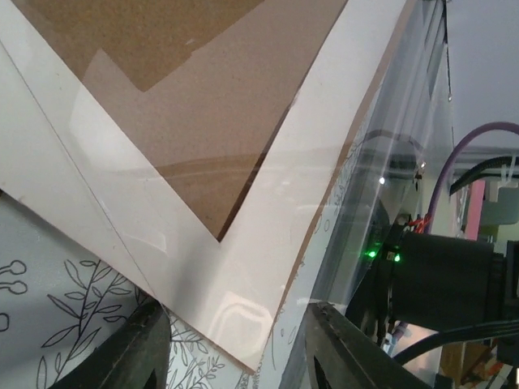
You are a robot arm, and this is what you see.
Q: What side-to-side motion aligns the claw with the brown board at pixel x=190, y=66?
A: Around 1.2 cm left.
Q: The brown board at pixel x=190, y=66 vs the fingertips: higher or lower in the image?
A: In the image, the brown board at pixel x=190, y=66 appears higher than the fingertips.
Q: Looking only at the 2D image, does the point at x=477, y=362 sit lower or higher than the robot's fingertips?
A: In the 2D image, the point at x=477, y=362 appears lower than the robot's fingertips.
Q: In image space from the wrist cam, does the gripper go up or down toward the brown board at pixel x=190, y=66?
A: Go up.
